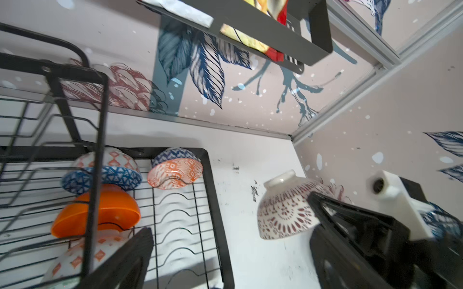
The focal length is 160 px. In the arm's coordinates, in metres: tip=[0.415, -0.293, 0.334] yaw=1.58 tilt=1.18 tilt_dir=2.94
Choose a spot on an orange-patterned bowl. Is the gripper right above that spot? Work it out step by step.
Orange-patterned bowl: at (177, 167)
Spot straight below the gripper: (152, 265)
Offset right in the image ≈ 0.005 m
Offset up in the image ≈ 0.188 m
Image right, in the arm's axes = (cos(yaw), sin(yaw)) = (cos(1.58), sin(1.58)) = (-0.009, 1.000)
Image up, in the arm's axes = (-sin(yaw), cos(yaw)) = (-1.000, -0.009)
Move = offset right · image right + offset up · image up = 0.005 · (-0.009, 1.000) + 0.188 · (-1.000, -0.009) = (-0.188, 0.003) m
New position = tip + move = (0.415, -0.293) + (-0.188, 0.003) = (0.227, -0.290) m
Distance to move = √((-0.188)² + 0.003²) = 0.188 m
Lined up (within 0.02 m)? 0.188 ≥ 0.02, so no
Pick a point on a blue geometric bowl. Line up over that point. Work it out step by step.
Blue geometric bowl: at (76, 181)
Spot straight below the gripper: (152, 265)
Offset right in the image ≈ -0.151 m
Offset up in the image ≈ 0.096 m
Image right, in the arm's axes = (cos(yaw), sin(yaw)) = (cos(1.58), sin(1.58)) = (-0.009, 1.000)
Image up, in the arm's axes = (-sin(yaw), cos(yaw)) = (-1.000, -0.009)
Move = offset right · image right + offset up · image up = -0.151 · (-0.009, 1.000) + 0.096 · (-1.000, -0.009) = (-0.095, -0.152) m
New position = tip + move = (0.415, -0.293) + (-0.095, -0.152) = (0.320, -0.445) m
Distance to move = √((-0.095)² + (-0.152)²) = 0.179 m
Lined up before the move (within 0.02 m)? 0.179 ≥ 0.02, so no
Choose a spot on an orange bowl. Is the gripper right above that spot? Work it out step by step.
Orange bowl: at (119, 216)
Spot straight below the gripper: (152, 265)
Offset right in the image ≈ -0.079 m
Offset up in the image ≈ 0.067 m
Image right, in the arm's axes = (cos(yaw), sin(yaw)) = (cos(1.58), sin(1.58)) = (-0.009, 1.000)
Image up, in the arm's axes = (-sin(yaw), cos(yaw)) = (-1.000, -0.009)
Move = offset right · image right + offset up · image up = -0.079 · (-0.009, 1.000) + 0.067 · (-1.000, -0.009) = (-0.066, -0.080) m
New position = tip + move = (0.415, -0.293) + (-0.066, -0.080) = (0.349, -0.373) m
Distance to move = √((-0.066)² + (-0.080)²) = 0.104 m
Lined up (within 0.02 m)? 0.104 ≥ 0.02, so no
